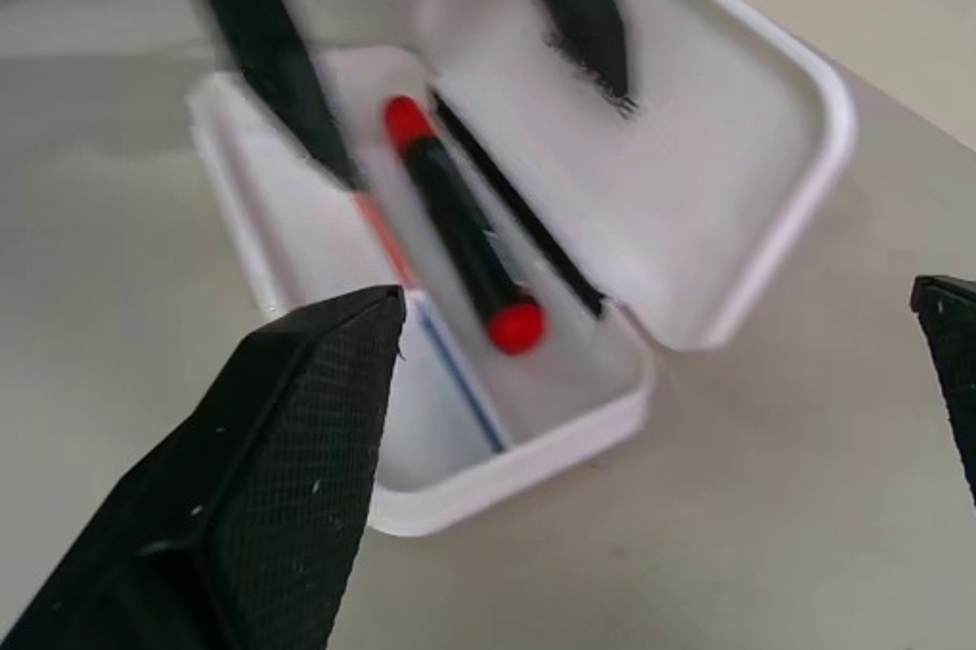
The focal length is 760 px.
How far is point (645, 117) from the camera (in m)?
0.231
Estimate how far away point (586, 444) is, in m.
0.206
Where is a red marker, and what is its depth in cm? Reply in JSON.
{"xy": [511, 316], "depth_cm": 22.6}
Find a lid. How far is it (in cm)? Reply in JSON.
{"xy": [636, 174], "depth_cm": 23.6}
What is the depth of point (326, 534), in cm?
7.4
